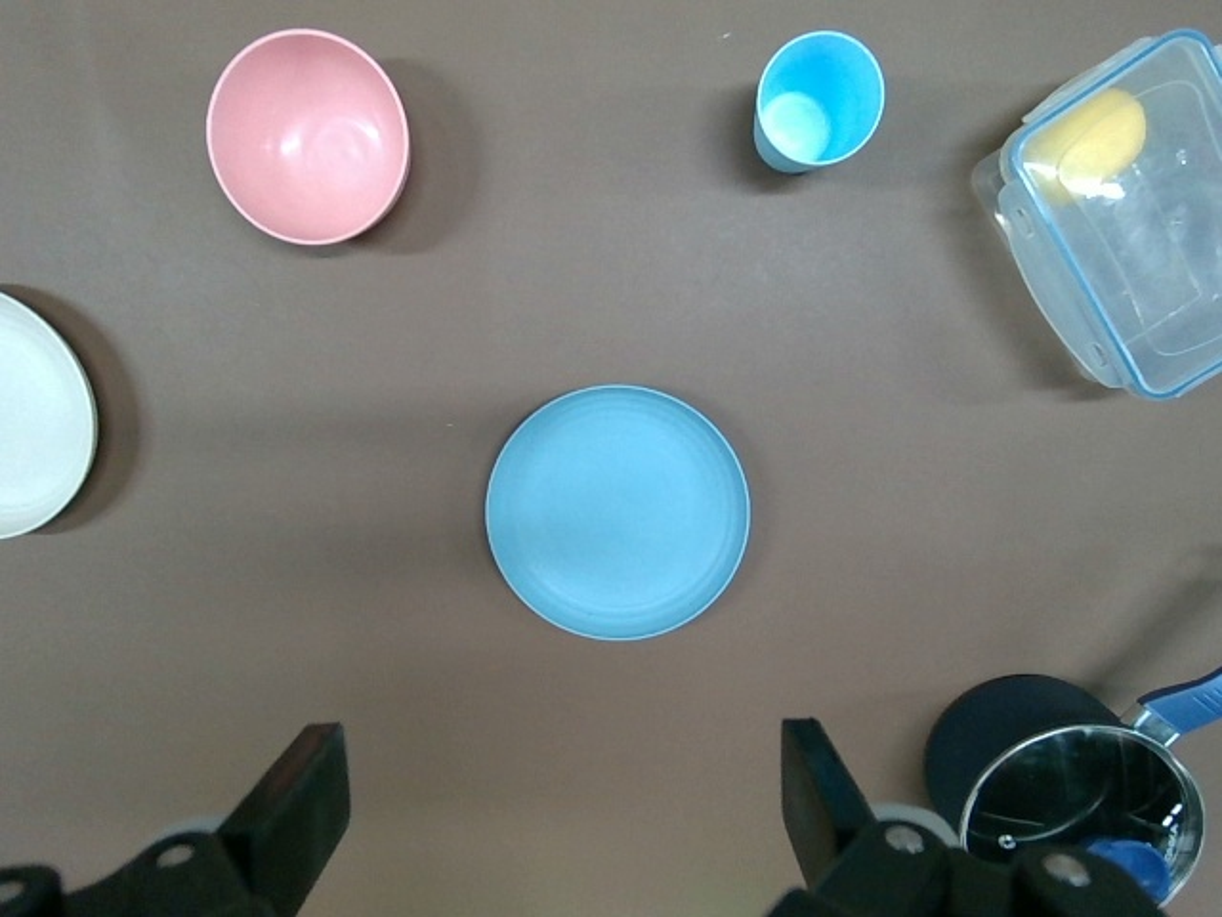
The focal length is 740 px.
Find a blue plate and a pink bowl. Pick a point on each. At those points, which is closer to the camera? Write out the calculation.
Blue plate: at (617, 491), depth ~ 57.2 cm
Pink bowl: at (308, 123), depth ~ 51.8 cm
Compare the depths: 51.8 < 57.2
Closer: pink bowl
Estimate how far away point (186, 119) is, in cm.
53.4
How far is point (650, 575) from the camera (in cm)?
58.2
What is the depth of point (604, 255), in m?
0.54
